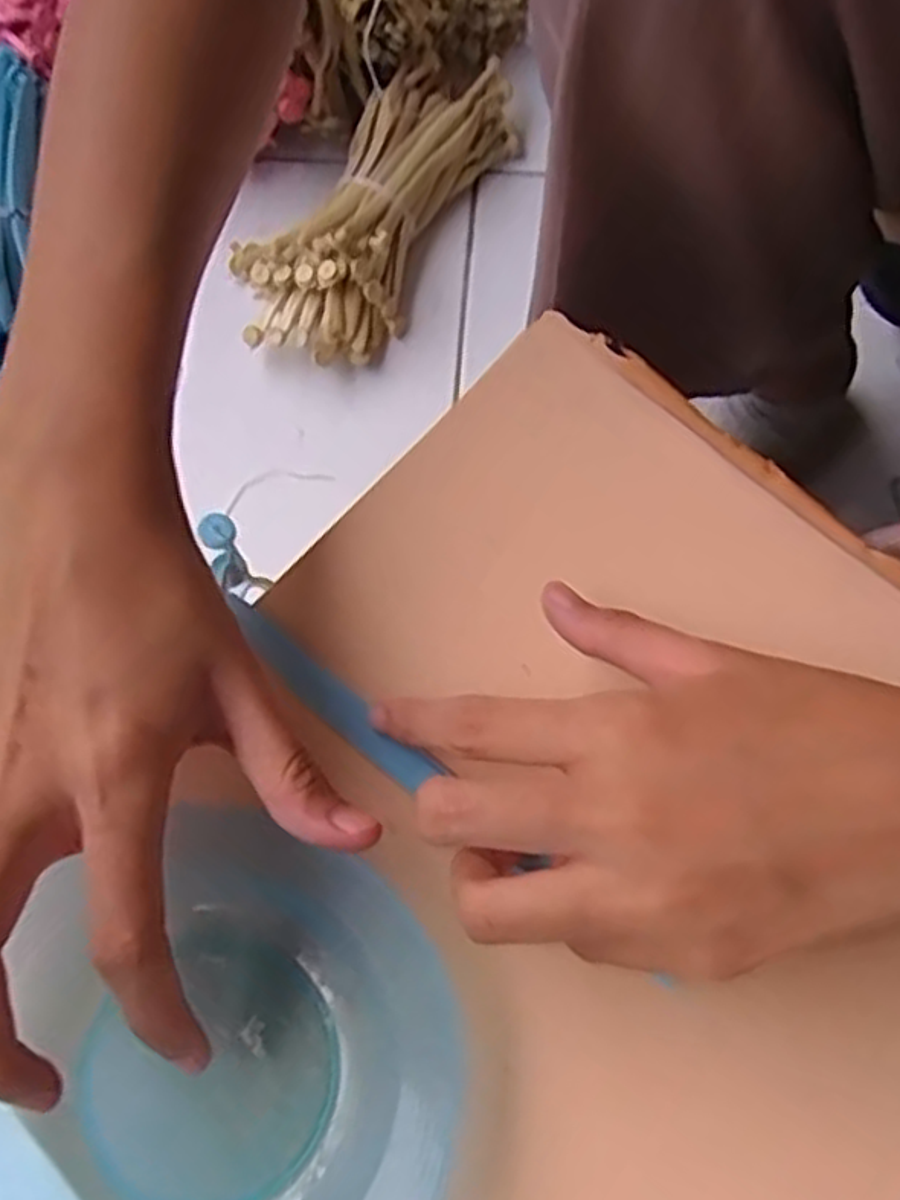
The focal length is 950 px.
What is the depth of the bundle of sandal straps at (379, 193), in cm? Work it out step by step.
Endpoints: (500, 64), (248, 344)
Actual span ≈ 24.6 cm
Span in pixels = √((500 − 248)² + (344 − 64)²) = 377 px
Depth = focal length × actual span / span in pixels = 950 × 24.6 / 377 = 62.0 cm
